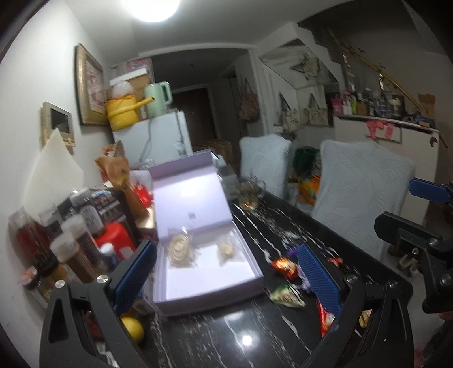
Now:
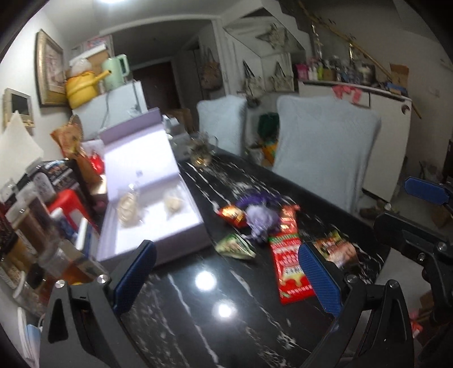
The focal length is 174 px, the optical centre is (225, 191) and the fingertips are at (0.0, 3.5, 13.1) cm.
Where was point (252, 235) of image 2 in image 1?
[302, 286]
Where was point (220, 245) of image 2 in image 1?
[274, 294]
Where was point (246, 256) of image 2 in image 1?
[297, 305]
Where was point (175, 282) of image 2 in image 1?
[231, 325]
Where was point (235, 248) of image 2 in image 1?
[288, 298]
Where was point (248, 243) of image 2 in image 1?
[298, 293]
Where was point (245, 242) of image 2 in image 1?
[296, 293]
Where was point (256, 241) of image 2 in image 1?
[305, 291]
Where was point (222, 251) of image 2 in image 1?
[276, 300]
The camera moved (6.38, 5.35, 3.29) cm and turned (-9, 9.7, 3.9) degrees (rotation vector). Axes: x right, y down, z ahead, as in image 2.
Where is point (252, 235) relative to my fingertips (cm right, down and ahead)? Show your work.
Same point in image 1: (302, 286)
Lens distortion: too large to triangulate
Depth: about 29.5 cm
Right of the camera: about 4.7 cm
Down from the camera: about 7.7 cm
Offset = (right, down, depth) - fingertips = (4.7, 7.7, 29.5) - (0.0, 3.5, 13.1) = (4.7, 4.2, 16.4) cm
If I closed now, would that point be between the fingertips? no
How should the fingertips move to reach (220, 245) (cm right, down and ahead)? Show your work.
Same point in image 1: (274, 294)
Lens distortion: too large to triangulate
Depth: about 29.4 cm
Right of the camera: about -0.9 cm
Down from the camera: about 9.3 cm
Offset = (right, down, depth) - fingertips = (-0.9, 9.3, 29.4) - (0.0, 3.5, 13.1) = (-0.9, 5.8, 16.3) cm
If I closed now, would that point be between the fingertips? no
